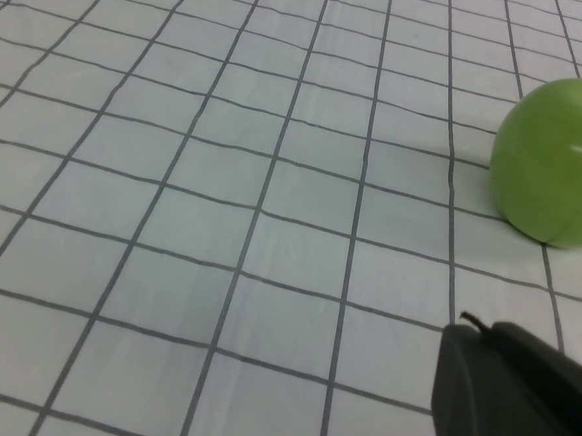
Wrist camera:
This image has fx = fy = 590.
From the camera, how far is the spot at (303, 229)? A rough figure will do. Reply in plain English.
=> That's 28cm.
Report the depth value at the spot at (225, 126). A rough figure will do. Reply in plain English.
=> 32cm.
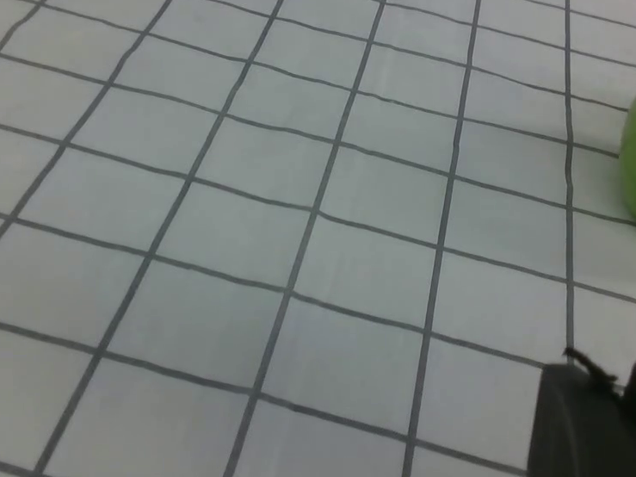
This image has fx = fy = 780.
From the camera, how far is the spot at (366, 151)? A rough figure will do. Reply in plain English.
=> That's 31cm.
Report the depth value at the spot at (603, 248). A rough figure will do. Reply in plain English.
=> 29cm.
